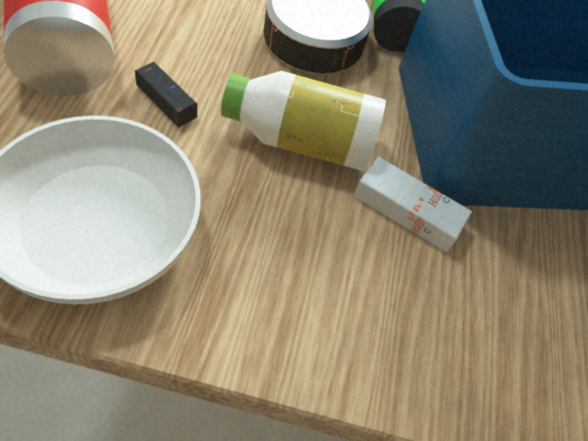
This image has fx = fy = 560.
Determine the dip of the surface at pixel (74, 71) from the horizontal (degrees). 90 deg
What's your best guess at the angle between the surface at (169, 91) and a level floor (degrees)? 0 deg
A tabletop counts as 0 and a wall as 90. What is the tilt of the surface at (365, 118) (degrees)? 21 deg
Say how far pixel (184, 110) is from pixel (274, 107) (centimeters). 6.8 cm
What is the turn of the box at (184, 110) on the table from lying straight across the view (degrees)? 47 deg
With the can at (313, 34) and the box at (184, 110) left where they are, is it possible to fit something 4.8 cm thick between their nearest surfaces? yes
